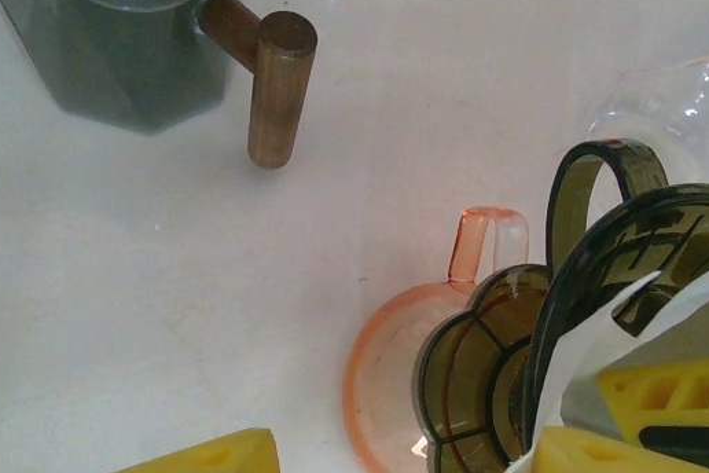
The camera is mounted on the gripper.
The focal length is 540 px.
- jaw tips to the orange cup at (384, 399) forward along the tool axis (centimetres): 12.7
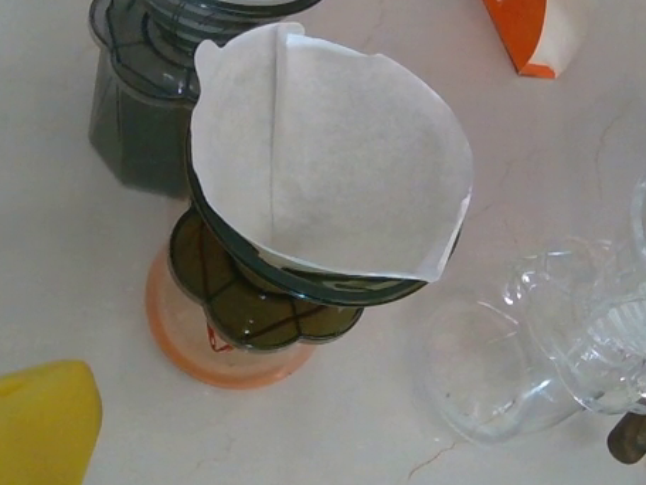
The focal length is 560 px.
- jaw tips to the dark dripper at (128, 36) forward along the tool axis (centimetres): 20.2
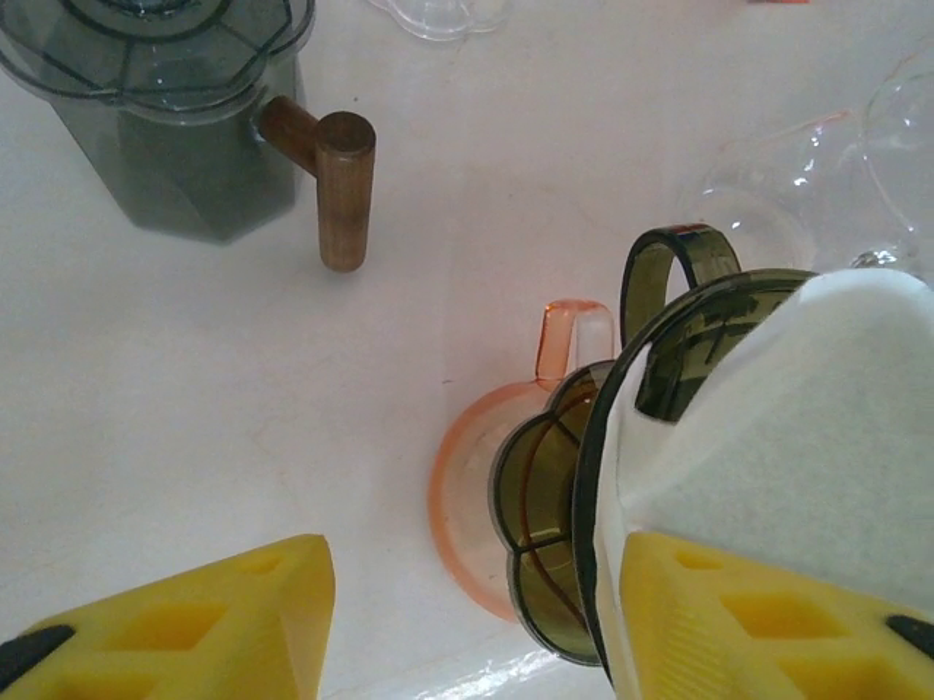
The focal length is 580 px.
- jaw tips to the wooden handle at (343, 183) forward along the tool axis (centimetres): 12.6
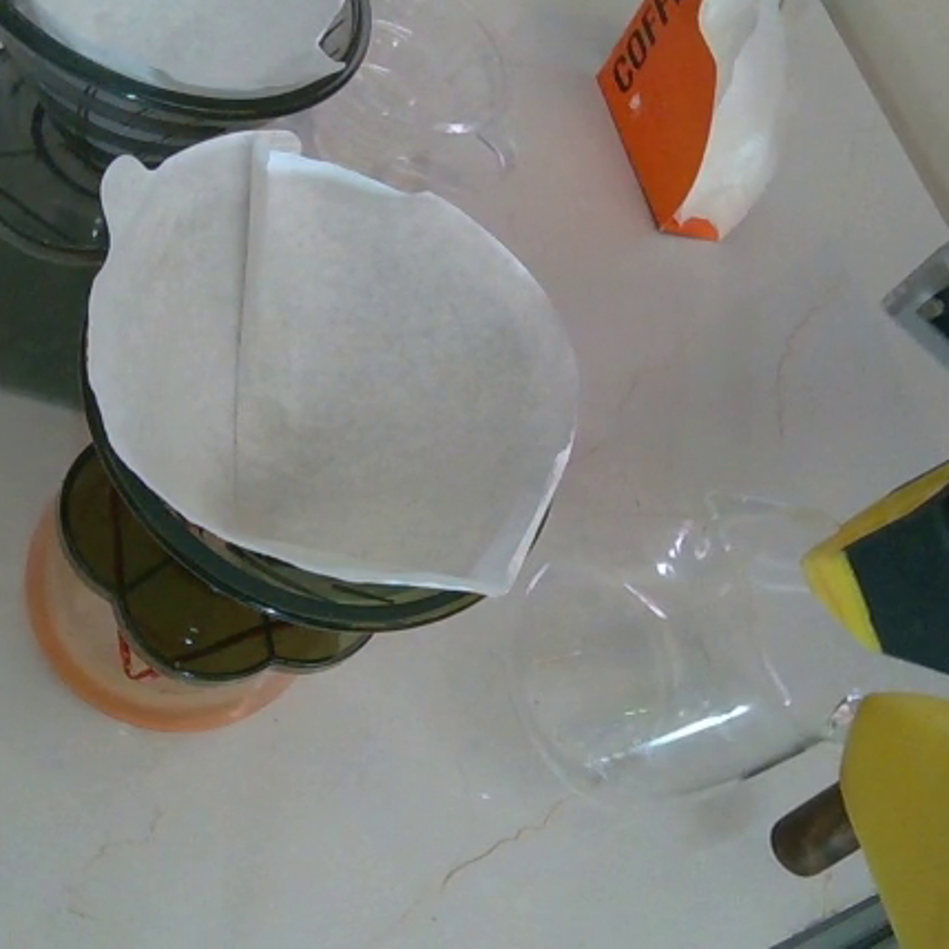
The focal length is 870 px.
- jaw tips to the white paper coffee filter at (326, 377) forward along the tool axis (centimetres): 13.0
